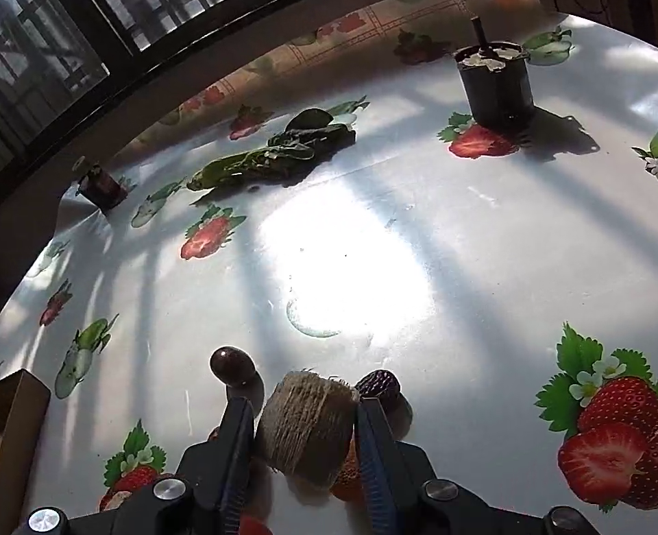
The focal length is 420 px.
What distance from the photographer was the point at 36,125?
4.605 ft

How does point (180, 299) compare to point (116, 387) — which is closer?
point (116, 387)

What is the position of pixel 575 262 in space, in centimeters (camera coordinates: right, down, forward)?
(13.5, -0.5, 20.2)

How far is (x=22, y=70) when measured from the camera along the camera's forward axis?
1206 mm

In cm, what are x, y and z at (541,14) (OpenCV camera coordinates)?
(29.2, -34.7, 44.2)

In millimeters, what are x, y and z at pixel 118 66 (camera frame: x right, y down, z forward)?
(-732, -739, 1248)

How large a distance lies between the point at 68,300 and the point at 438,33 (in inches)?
23.95

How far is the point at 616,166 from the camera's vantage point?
23.4 centimetres

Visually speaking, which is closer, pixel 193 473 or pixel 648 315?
pixel 193 473

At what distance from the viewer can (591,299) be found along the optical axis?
183 mm

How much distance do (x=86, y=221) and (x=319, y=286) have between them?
1.920 feet

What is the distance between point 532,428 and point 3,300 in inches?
91.47

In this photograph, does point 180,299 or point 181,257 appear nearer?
point 180,299

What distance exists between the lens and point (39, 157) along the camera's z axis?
134.2 centimetres

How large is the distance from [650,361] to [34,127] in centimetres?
199.6

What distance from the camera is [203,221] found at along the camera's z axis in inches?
16.60

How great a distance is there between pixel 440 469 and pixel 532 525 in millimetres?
99

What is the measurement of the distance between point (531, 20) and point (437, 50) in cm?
14.2

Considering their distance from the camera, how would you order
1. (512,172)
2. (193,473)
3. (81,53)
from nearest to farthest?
1. (193,473)
2. (512,172)
3. (81,53)

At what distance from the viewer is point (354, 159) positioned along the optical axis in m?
0.376

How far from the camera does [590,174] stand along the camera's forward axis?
0.786ft

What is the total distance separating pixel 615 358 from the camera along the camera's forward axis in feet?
0.513

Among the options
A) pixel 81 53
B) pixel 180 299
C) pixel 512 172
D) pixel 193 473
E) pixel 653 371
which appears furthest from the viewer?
pixel 81 53
